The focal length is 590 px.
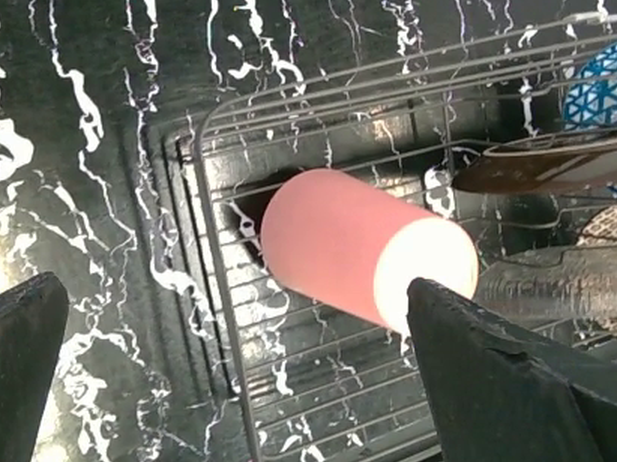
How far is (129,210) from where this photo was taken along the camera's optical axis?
0.381m

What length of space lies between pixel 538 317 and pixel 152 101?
0.285 m

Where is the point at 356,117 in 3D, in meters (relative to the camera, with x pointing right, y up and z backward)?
(0.035, 0.084, -0.436)

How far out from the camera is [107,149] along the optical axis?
1.213ft

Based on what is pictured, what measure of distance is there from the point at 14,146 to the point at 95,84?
6.4 cm

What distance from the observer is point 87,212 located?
371 mm

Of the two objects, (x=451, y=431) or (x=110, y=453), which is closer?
(x=451, y=431)

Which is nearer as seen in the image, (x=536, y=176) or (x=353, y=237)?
(x=353, y=237)

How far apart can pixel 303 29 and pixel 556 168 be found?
0.623ft

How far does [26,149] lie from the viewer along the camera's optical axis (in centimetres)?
35.0

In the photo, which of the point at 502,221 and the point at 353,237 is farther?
the point at 502,221

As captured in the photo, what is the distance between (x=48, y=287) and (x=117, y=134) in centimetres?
26.2

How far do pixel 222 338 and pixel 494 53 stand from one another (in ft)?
1.009

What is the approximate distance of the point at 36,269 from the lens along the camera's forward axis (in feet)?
1.192

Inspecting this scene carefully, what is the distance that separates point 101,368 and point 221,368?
8.5 centimetres

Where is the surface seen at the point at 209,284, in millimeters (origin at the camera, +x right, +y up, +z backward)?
(-70, -37, -410)

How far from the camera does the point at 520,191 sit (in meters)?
0.356

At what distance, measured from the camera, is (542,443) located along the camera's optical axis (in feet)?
0.290

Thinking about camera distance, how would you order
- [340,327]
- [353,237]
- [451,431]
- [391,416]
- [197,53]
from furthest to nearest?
[391,416], [340,327], [197,53], [353,237], [451,431]

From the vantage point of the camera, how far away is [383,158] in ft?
1.476

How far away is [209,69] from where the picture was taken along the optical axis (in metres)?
0.389

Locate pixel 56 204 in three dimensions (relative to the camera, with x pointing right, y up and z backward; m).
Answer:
(-0.163, 0.017, -0.362)

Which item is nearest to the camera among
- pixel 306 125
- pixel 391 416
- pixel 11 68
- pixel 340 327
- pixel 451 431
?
pixel 451 431
